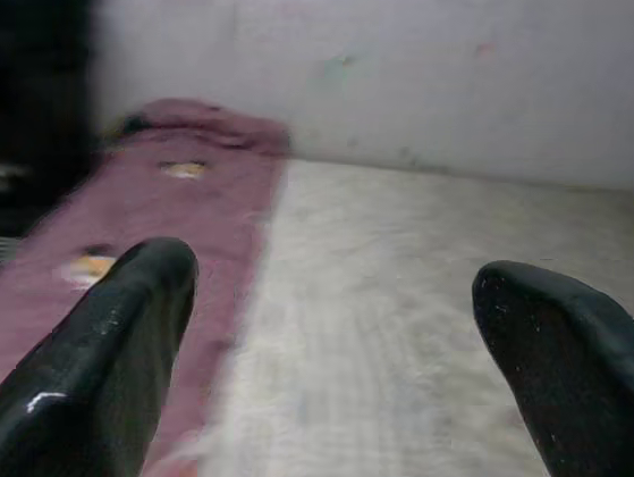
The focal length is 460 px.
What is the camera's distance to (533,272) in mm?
88

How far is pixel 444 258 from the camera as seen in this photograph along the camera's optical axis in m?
0.981

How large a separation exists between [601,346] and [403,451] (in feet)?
1.775

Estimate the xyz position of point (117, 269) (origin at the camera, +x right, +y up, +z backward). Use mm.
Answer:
(-36, -6, -82)

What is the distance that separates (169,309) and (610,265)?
3.886 ft

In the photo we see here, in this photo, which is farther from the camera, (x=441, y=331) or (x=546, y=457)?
(x=441, y=331)

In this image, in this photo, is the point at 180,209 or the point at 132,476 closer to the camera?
the point at 132,476

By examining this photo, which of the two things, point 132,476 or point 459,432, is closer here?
point 132,476

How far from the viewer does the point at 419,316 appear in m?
0.789

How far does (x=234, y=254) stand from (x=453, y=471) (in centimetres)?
50.7

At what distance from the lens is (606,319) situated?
6.9cm

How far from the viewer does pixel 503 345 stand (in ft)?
0.301

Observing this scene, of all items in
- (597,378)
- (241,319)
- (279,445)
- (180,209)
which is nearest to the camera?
(597,378)

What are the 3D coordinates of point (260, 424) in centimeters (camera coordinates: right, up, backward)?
(-7.0, -22.6, -55.7)

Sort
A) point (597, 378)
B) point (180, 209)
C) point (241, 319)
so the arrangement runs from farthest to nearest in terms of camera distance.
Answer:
point (180, 209) → point (241, 319) → point (597, 378)

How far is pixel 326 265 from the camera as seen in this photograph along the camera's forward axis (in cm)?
89.7

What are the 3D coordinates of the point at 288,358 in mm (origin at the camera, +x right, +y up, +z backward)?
(-42, -173, -664)

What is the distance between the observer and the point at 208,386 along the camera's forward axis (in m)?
0.572

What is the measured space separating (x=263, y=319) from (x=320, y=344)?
0.102 m

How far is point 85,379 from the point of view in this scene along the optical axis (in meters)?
0.058

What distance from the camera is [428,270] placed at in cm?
92.6

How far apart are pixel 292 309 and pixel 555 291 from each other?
70.1 centimetres

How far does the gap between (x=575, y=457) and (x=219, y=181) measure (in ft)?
3.640
